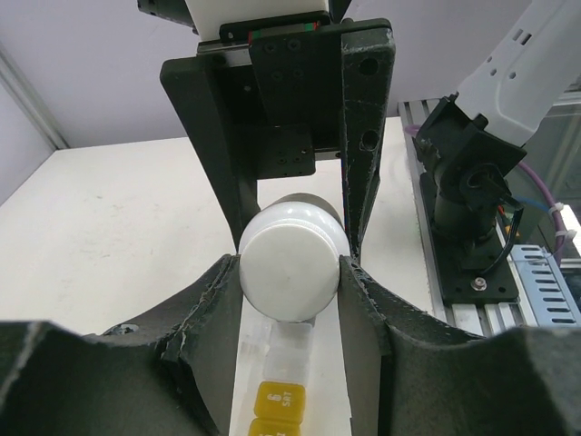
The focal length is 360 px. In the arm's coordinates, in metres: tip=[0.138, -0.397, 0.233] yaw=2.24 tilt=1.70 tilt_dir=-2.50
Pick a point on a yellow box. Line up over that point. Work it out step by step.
Yellow box: at (279, 400)
Going straight down, the gripper lands at: (291, 264)
Error right in the image ~ -0.045 m
Error up in the image ~ 0.018 m, after correcting for the viewing angle (in raw pixels, the point is below the landing spot)
Image right, in the arm's axes = (cos(yaw), sin(yaw)) = (cos(2.24), sin(2.24)) = (-0.620, 0.784)
Image up, in the arm's axes = (-sin(yaw), cos(yaw)) = (-0.784, -0.620)
Move = error right * image right + error up * image up = -0.045 * (-0.620, 0.784) + 0.018 * (-0.784, -0.620) = (0.014, -0.046) m
Goal = tip + move = (0.138, -0.397) + (0.014, -0.046) = (0.152, -0.443) m
Distance to move = sqrt(0.014**2 + (-0.046)**2) = 0.048 m
Lined up before the move (within 0.02 m)? 0.048 >= 0.02, so no
